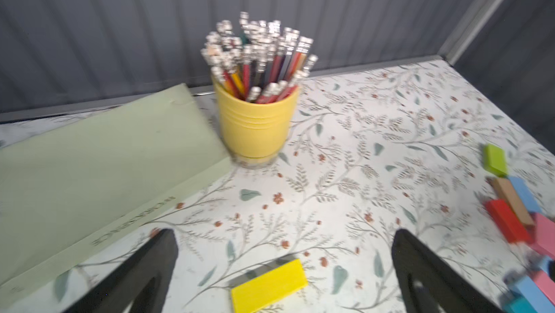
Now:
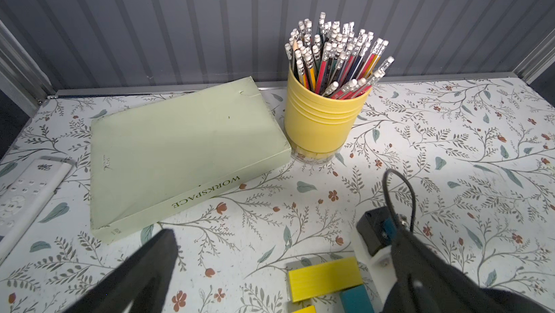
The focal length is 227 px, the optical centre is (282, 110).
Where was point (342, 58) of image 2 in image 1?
[263, 60]
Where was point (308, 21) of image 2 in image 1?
[226, 22]
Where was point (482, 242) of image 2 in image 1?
[416, 218]
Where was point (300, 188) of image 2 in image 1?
[243, 197]
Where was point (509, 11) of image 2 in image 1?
[428, 0]
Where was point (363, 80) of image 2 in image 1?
[283, 83]
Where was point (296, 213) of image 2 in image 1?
[240, 224]
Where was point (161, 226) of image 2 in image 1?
[81, 270]
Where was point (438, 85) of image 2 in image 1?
[375, 73]
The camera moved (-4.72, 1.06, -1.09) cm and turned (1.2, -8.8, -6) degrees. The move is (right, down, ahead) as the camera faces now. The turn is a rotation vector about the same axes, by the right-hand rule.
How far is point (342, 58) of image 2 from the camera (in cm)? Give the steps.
Match in image 1: (263, 60)
Lens distortion: small
With the camera's turn undone = (263, 60) rotated by (-1.2, 8.8, 6) degrees = (303, 65)
Parallax in x = 303 - 342 = -39 px
Pixels from centre = 303 - 282 = 21 px
Depth = (focal length × move right - pixels from centre × move ahead) / parallax = (227 × (-4.72) - 21 × (-1.09)) / (-39) = (-1071.44 - (-22.89)) / (-39) = -1048.55 / (-39) = 26.9 cm
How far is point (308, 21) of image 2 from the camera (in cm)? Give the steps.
Match in image 1: (226, 22)
Lens distortion: small, but non-square pixels can throw off triangulation
Depth ≈ 28.8 cm
